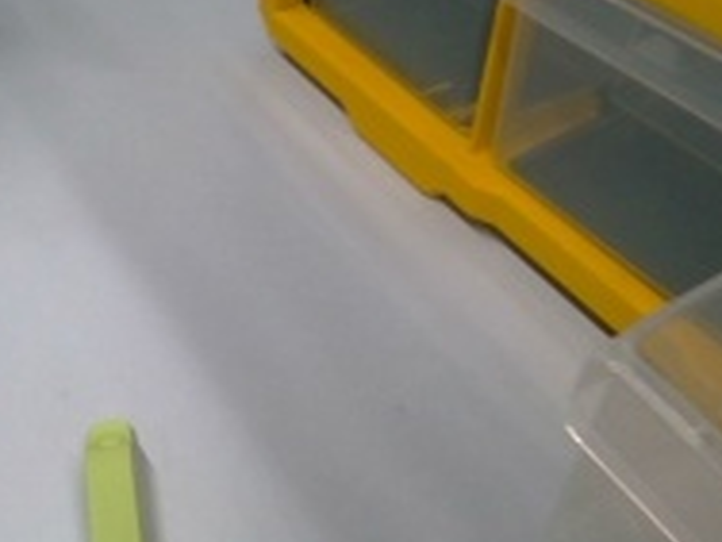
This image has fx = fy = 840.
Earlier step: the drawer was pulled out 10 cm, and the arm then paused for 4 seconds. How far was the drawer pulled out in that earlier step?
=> 10 cm
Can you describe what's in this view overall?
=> A pale grey surface fills most of the view, with a yellow-framed unit holding clear, dark-looking compartments at the upper right. A transparent plastic container or drawer juts in at the lower right. A slim lime-green object pokes in from the bottom edge on the left.
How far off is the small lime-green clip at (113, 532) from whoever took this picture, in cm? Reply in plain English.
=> About 21.5 centimetres from the camera.
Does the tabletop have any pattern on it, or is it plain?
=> It looks plain, with just soft shadows across it.
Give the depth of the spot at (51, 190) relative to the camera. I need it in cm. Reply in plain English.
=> About 31.8 centimetres from the camera.
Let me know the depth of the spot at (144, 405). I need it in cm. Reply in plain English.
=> The depth is 25.3 centimetres.
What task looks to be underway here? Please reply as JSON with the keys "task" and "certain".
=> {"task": "possibly putting a small item into a clear drawer or taking one out", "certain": false}
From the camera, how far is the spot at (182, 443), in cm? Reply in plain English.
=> Somewhere near 24.4 centimetres.
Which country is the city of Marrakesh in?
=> Marrakesh is in Morocco.
